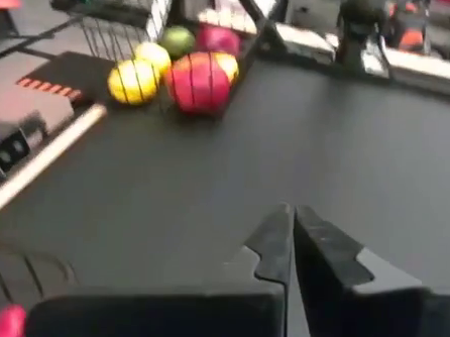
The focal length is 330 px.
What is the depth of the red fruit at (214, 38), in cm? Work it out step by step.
True span: about 7.7 cm
Edges: (197, 36), (240, 43)
Span in pixels = sqrt((240 - 197)^2 + (43 - 36)^2) = 44 px
Depth = focal length * true span / span in pixels = 330 * 7.7 / 44 = 57.8 cm
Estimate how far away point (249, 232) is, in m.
0.348
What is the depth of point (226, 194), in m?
0.383
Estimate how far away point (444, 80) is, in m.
0.670
